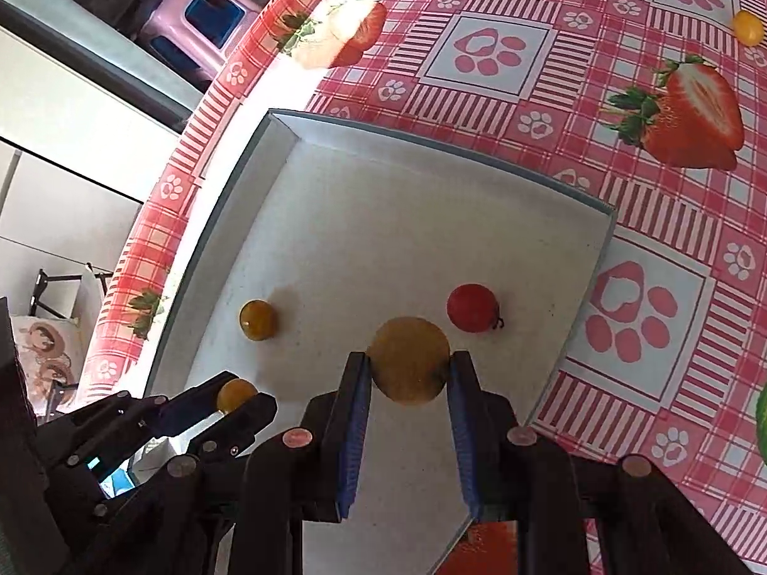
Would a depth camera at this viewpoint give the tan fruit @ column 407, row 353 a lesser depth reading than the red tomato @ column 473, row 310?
yes
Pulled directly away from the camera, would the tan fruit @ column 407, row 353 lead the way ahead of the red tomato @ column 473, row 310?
no
